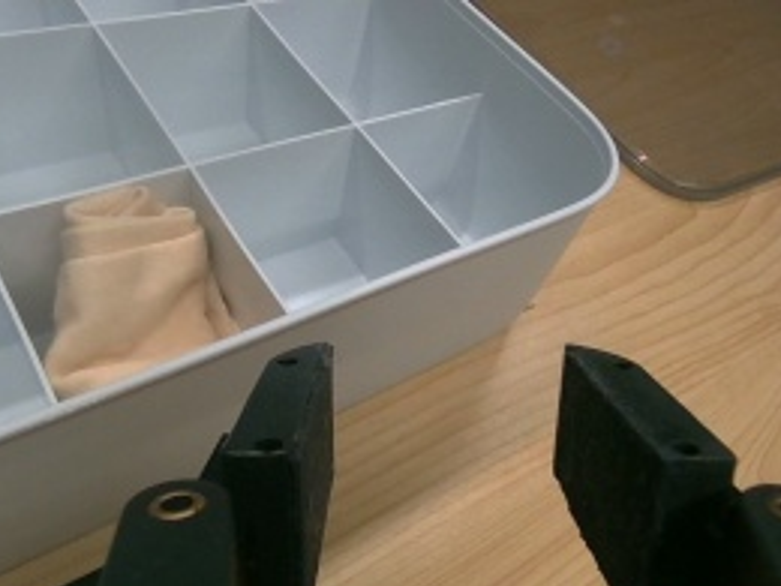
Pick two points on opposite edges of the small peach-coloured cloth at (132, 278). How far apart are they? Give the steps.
True span ~ 4.7 cm
Edges: (54, 306), (210, 251)
Span in pixels = sqrt((210 - 54)**2 + (306 - 251)**2) = 165 px
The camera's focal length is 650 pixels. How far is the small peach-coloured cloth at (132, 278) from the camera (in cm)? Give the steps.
Depth = focal length * true span / span in pixels = 650 * 4.7 / 165 = 18.5 cm
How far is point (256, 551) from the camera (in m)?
0.07
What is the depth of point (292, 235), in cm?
25.3
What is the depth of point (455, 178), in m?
0.28
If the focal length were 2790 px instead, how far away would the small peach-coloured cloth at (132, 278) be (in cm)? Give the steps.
Depth = focal length * true span / span in pixels = 2790 * 4.7 / 165 = 79.5 cm
